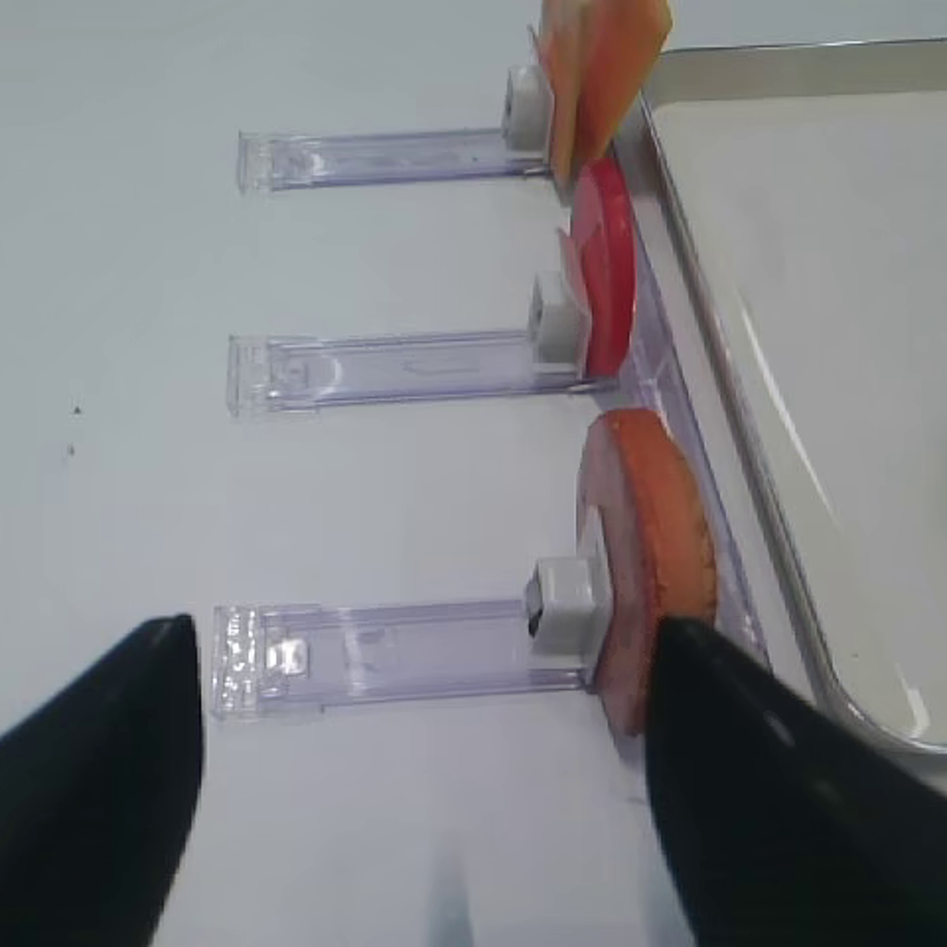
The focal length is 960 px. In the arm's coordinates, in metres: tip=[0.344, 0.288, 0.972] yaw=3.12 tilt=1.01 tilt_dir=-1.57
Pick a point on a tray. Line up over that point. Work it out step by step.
Tray: pixel (857, 186)
Going straight down, the gripper lands at: (448, 935)
Offset right in the image ≈ 0.200 m
Offset up in the image ≈ 0.310 m
Image right, in the arm's axes = (cos(yaw), sin(yaw)) = (cos(3.12), sin(3.12)) = (-1.000, 0.022)
Image up, in the arm's axes = (-sin(yaw), cos(yaw)) = (-0.022, -1.000)
Move = offset right × image right + offset up × image up = 0.200 × (-1.000, 0.022) + 0.310 × (-0.022, -1.000) = (-0.207, -0.306) m
Target = tip + move = (0.344, 0.288) + (-0.207, -0.306) = (0.137, -0.018) m
Length of the move = √((-0.207)² + (-0.306)²) = 0.369 m
Lined up already (within 0.02 m)? 0.369 ≥ 0.02, so no
